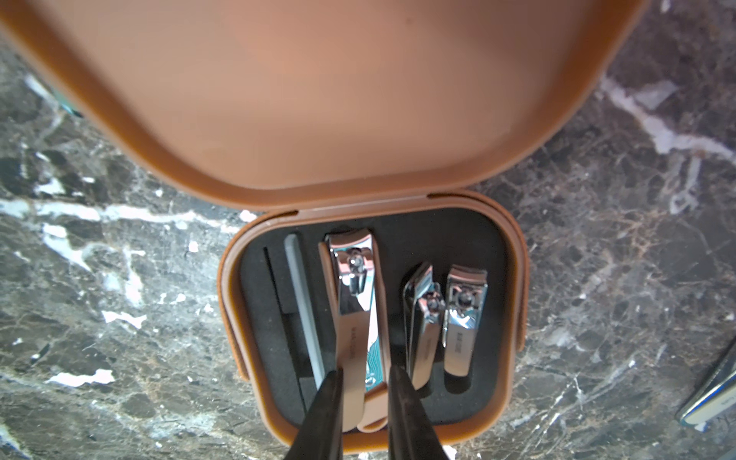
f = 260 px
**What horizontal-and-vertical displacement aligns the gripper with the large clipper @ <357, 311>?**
Left: 3 millimeters, then up: 25 millimeters.

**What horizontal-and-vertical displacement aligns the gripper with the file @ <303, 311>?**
Left: 23 millimeters, then up: 22 millimeters.

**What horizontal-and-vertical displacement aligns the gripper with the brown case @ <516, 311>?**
Right: 56 millimeters, then up: 21 millimeters.

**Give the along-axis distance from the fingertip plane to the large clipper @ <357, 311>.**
8 millimeters.

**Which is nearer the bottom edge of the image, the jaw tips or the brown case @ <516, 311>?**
The jaw tips.

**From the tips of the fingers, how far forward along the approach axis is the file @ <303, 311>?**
11 millimeters.

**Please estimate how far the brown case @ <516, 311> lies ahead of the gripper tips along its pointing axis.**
12 millimeters.

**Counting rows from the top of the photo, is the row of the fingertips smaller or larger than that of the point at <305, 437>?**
Smaller.

